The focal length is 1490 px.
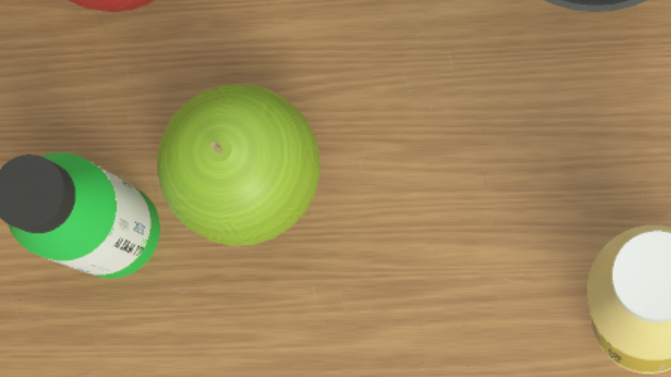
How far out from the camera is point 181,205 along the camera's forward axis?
638 mm

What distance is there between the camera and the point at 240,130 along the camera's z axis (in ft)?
2.06

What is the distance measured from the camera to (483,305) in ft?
2.17

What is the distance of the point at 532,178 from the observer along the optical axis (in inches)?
26.22

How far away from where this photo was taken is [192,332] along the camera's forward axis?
2.238 feet

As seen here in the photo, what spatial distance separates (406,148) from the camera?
26.74 inches

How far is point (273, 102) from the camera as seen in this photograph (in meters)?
0.64

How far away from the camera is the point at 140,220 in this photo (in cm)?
66.5
